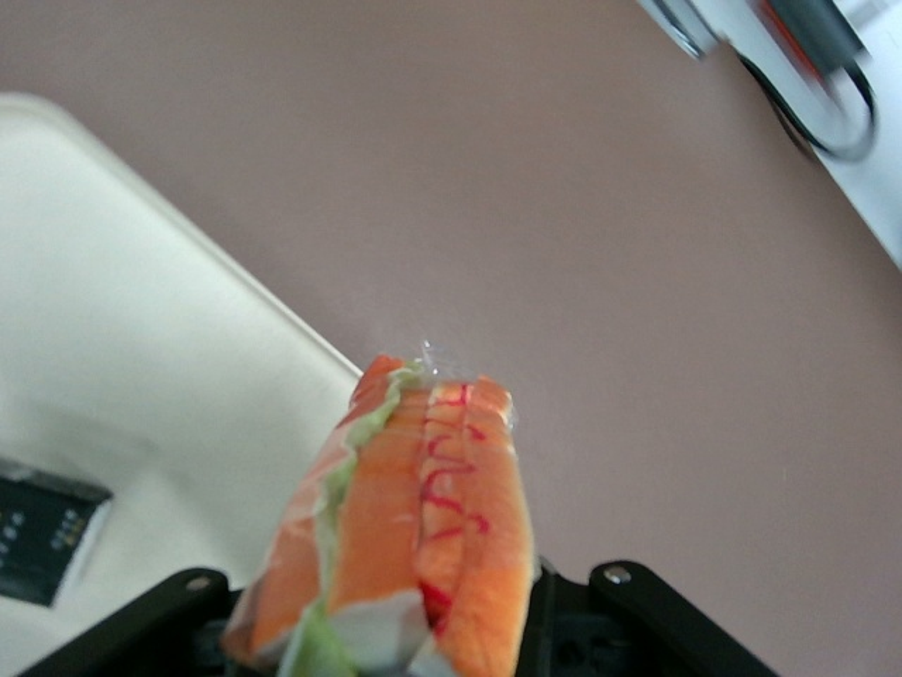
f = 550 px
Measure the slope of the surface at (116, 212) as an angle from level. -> 0°.
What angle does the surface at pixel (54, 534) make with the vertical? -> 87°.
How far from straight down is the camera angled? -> 14°.
